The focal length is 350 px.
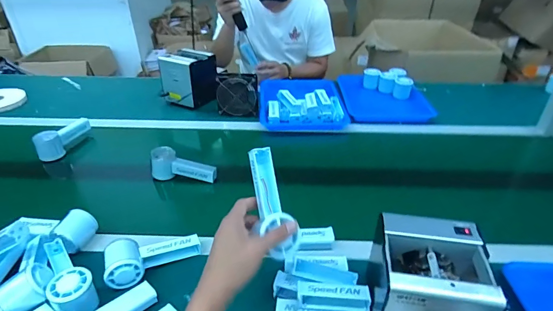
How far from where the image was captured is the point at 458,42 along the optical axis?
154.1 centimetres

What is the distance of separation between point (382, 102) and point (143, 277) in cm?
95.1

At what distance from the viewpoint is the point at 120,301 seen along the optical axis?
0.502 metres

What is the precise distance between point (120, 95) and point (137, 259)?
2.685 ft

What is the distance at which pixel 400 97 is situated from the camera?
1152 mm

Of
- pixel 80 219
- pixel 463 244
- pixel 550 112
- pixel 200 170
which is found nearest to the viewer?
pixel 463 244

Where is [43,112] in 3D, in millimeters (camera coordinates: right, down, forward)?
(-744, -137, 1106)

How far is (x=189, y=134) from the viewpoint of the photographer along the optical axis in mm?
1146

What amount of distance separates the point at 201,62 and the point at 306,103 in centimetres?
33.6

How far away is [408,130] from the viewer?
40.23 inches

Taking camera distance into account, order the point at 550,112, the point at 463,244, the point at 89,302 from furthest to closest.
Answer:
the point at 550,112 → the point at 89,302 → the point at 463,244

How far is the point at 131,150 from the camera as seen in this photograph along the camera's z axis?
1.078 m

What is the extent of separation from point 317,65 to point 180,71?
25.54 inches

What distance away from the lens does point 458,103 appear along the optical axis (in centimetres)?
120.3

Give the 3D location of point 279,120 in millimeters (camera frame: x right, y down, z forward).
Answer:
(8, -101, 995)

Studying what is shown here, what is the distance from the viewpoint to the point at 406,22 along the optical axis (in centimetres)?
172.2

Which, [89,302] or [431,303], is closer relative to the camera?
[431,303]

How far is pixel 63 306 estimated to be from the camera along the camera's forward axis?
48.0 centimetres

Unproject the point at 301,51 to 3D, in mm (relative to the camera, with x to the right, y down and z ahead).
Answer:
(104, -426, 1419)

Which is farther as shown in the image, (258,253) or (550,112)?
(550,112)

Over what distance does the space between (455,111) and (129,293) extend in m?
1.143

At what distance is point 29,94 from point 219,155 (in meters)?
0.684

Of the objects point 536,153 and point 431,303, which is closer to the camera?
point 431,303
